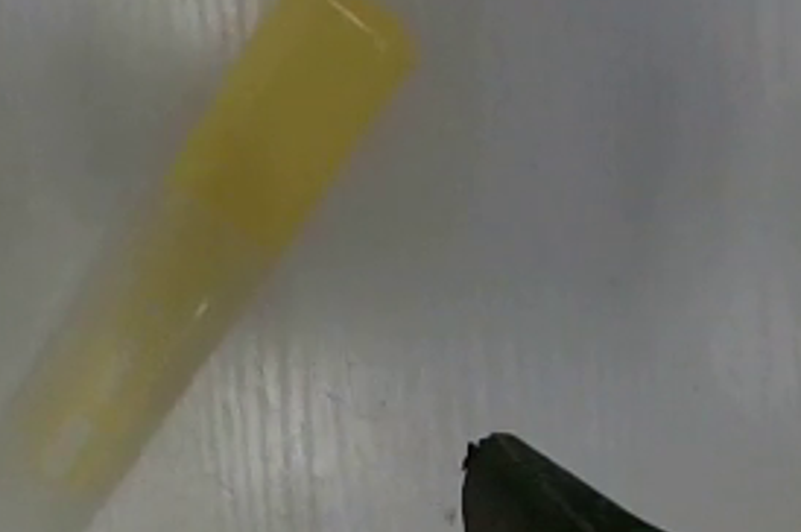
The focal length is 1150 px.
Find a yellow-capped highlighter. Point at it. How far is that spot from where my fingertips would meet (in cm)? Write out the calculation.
Where the fingertips would meet: at (187, 454), depth ≈ 14.9 cm
Yellow-capped highlighter: at (323, 65), depth ≈ 19.1 cm
Forward = object depth - fingertip depth = 19.1 - 14.9 = 4.2 cm
Right of the fingertips ≈ 2.1 cm
Down from the fingertips ≈ -6.0 cm
Total distance = √(forward² + right² + down²) = √(4.2² + 2.1² + (-6.0)²) = 7.6 cm
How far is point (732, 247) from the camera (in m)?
0.198
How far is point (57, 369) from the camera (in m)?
0.213
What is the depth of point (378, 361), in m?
0.208
